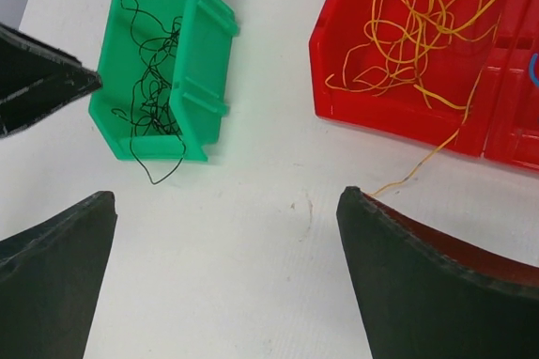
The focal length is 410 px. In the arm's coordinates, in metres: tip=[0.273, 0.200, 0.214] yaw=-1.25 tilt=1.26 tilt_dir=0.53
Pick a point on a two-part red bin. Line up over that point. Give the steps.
Two-part red bin: at (503, 136)
Spot straight below the gripper: (374, 241)
Offset right in the picture ~ 0.093 m
Offset up in the picture ~ 0.052 m
Picture right, in the arm's axes = (cos(yaw), sin(yaw)) = (cos(-1.25), sin(-1.25)) = (0.315, -0.949)
Picture up, in the arm's axes = (-sin(yaw), cos(yaw)) = (0.949, 0.315)
Move = offset right * picture right + offset up * picture up = 0.093 * (0.315, -0.949) + 0.052 * (0.949, 0.315) = (0.079, -0.072) m
New position = tip + move = (0.273, 0.200) + (0.079, -0.072) = (0.352, 0.128) m
Length of the move = sqrt(0.079**2 + (-0.072)**2) = 0.107 m
Lined up already (within 0.02 m)? 0.107 >= 0.02, so no
